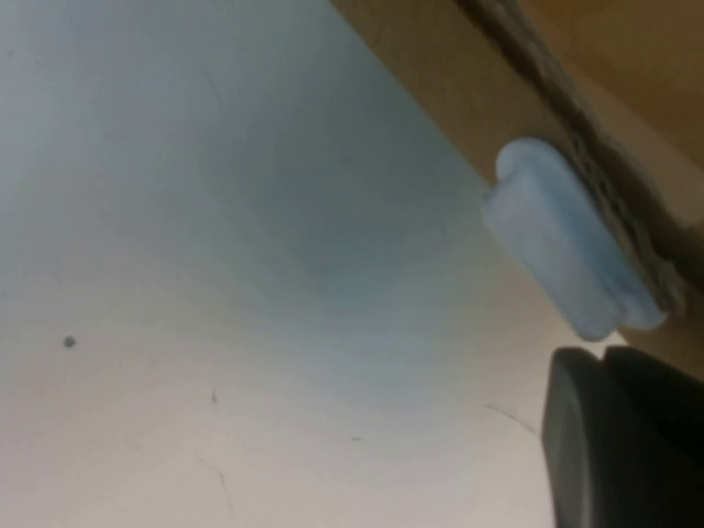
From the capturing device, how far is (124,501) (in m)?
0.197

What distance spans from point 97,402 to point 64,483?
0.025 metres

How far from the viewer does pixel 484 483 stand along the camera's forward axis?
251 mm

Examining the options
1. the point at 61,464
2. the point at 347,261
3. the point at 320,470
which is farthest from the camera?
the point at 347,261

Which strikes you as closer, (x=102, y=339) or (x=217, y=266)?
(x=102, y=339)

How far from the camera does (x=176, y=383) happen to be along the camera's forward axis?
21.8 centimetres

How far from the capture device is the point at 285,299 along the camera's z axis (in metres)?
0.247

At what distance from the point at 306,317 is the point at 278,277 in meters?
0.018

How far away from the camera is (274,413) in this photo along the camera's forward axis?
8.98 inches

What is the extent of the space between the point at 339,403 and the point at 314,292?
43mm

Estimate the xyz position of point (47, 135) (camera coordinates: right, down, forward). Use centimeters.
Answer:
(-10.3, -5.0, 23.4)

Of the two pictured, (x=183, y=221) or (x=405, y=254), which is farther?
(x=405, y=254)

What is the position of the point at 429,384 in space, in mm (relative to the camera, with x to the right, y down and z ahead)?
(34, 41, 259)

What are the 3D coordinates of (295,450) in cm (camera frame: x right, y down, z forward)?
(-1.6, 5.8, 22.6)

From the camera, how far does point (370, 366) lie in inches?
9.90

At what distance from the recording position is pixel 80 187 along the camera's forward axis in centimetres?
23.1

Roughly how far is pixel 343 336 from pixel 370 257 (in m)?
0.036

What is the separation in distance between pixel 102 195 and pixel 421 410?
0.140 meters

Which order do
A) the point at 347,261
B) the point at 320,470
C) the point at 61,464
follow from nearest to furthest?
the point at 61,464
the point at 320,470
the point at 347,261

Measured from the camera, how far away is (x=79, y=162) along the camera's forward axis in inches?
9.23

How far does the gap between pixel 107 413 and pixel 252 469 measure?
0.161 ft

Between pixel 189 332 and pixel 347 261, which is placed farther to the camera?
pixel 347 261

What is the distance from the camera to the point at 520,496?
0.838 feet
